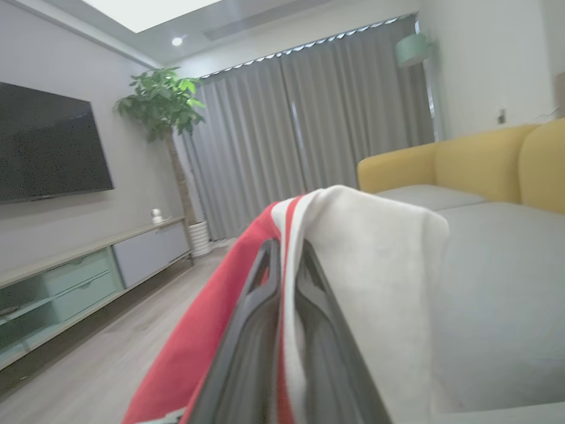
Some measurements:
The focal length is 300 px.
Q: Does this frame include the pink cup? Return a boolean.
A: false
Q: Looking at this photo, is point (128,106) or point (257,38) farther from where the picture was taken?
A: point (257,38)
Q: Compute the depth of point (119,109) in camera coordinates. In centimeters, please. Leave out the unit.
A: 279
Q: What's the depth to the low TV cabinet @ (49,283)? In centimeters, please. Leave out the unit. Not visible? Then just say absent.
A: 151
